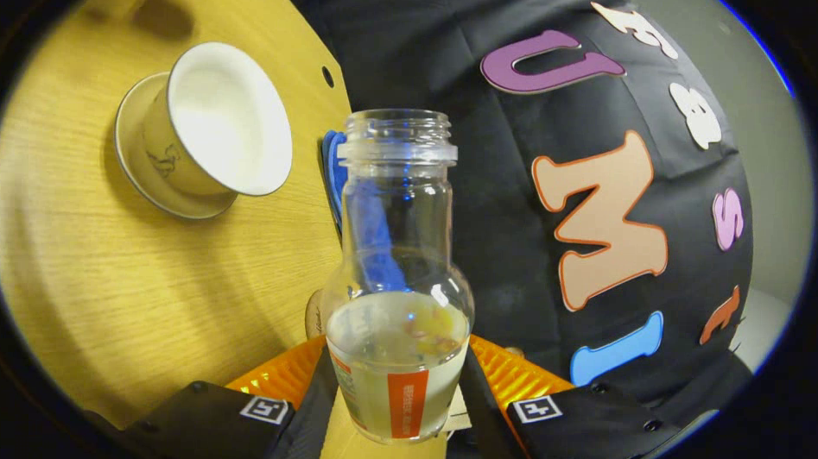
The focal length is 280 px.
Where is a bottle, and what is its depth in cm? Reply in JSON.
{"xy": [396, 294], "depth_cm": 8.6}
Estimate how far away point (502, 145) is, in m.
0.511
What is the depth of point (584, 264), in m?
0.446
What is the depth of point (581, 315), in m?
0.432
